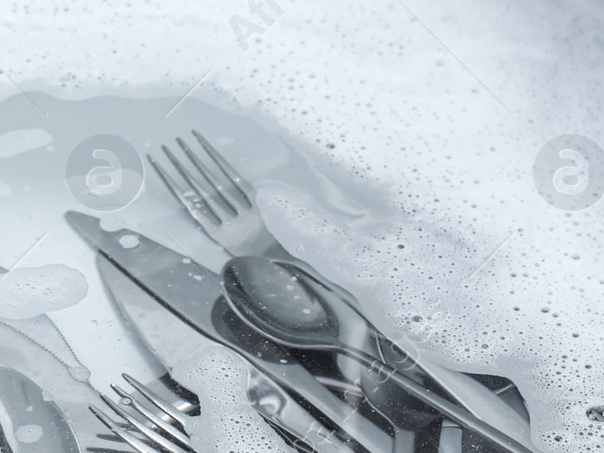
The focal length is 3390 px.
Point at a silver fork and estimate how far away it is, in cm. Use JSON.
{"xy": [217, 200], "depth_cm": 122.7}
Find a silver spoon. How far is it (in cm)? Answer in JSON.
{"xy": [324, 326], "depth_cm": 118.7}
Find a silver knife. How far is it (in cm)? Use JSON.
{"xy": [198, 312], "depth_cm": 119.0}
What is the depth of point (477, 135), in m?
1.261
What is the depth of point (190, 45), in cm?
127.8
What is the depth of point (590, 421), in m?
1.157
